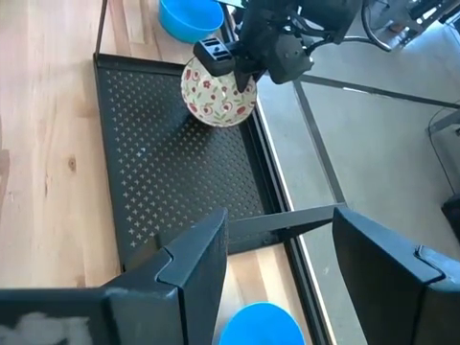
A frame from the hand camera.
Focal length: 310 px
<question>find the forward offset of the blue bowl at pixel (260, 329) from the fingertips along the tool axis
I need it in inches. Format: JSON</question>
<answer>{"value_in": 7.8}</answer>
